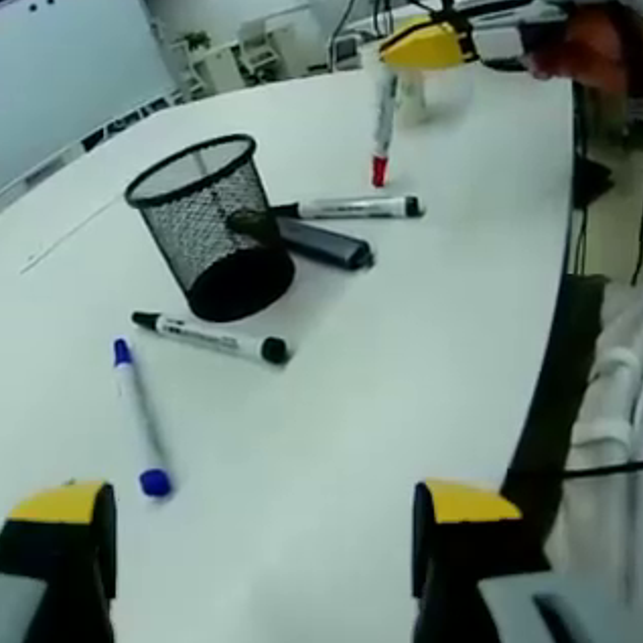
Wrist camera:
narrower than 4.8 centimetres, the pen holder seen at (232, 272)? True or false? False.
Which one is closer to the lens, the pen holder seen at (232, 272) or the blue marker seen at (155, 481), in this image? The blue marker.
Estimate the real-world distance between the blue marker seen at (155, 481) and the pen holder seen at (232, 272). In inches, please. 5.2 inches.
